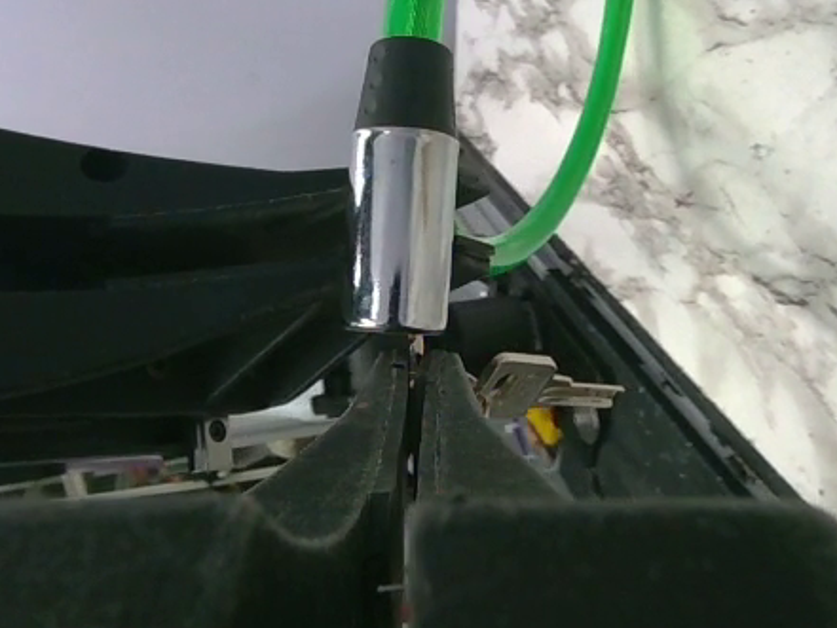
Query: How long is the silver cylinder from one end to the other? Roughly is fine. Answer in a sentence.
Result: Physically, the silver cylinder is about 4 centimetres in length.
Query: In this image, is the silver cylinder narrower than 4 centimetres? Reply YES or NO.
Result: YES.
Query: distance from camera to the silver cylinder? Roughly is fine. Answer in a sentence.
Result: The distance from the camera to the silver cylinder is 14 centimetres.
